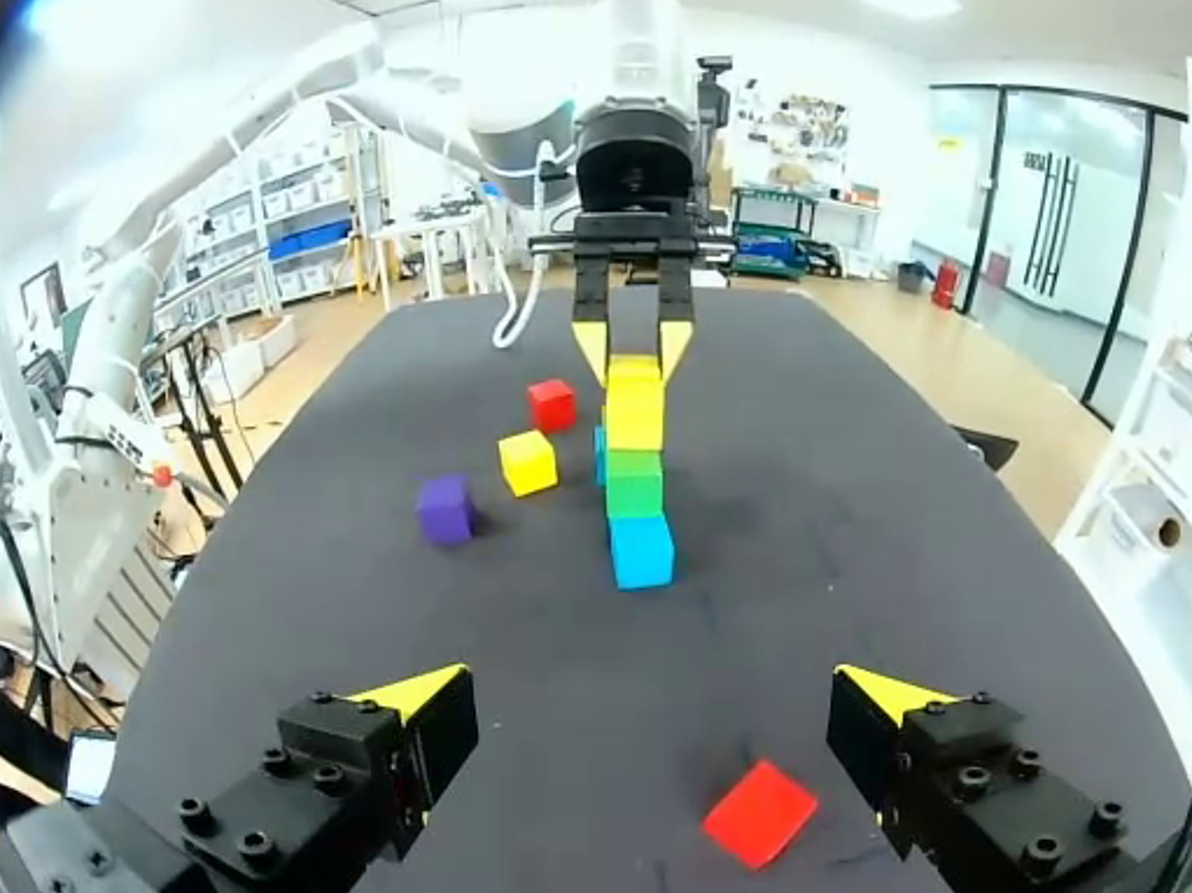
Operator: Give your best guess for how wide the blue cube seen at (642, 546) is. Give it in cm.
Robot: 3.2 cm
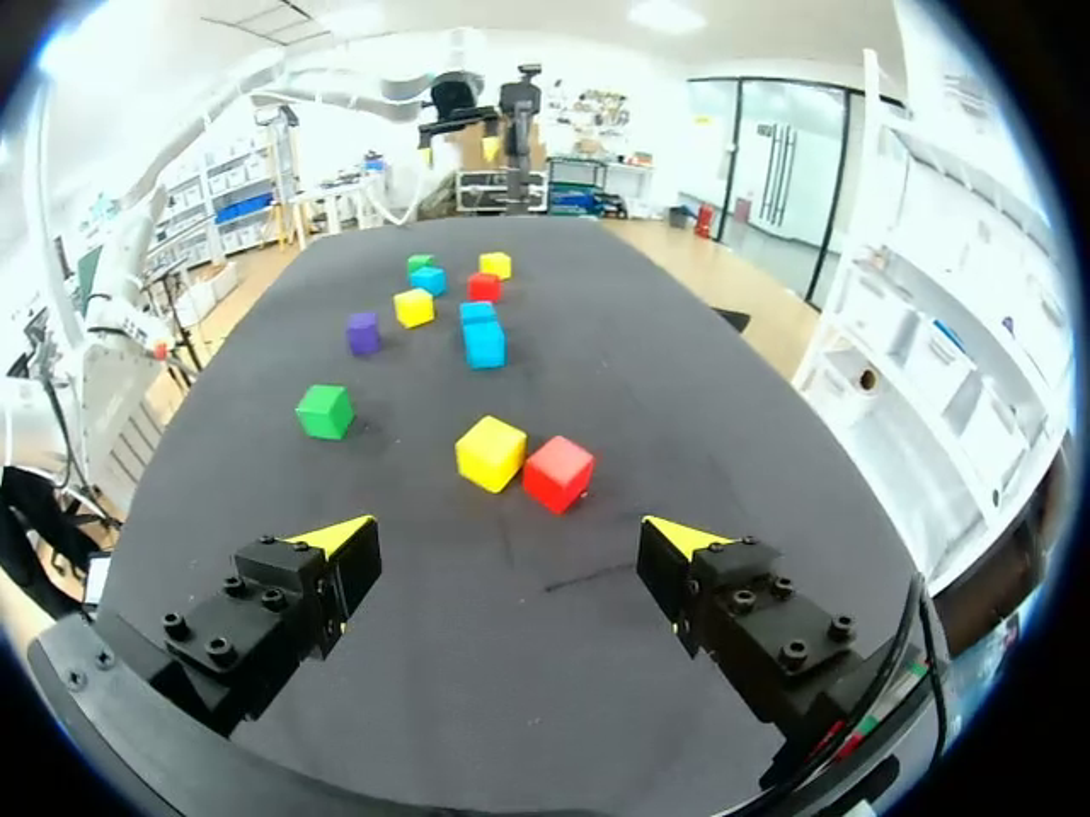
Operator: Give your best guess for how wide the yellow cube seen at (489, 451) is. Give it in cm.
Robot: 3.9 cm
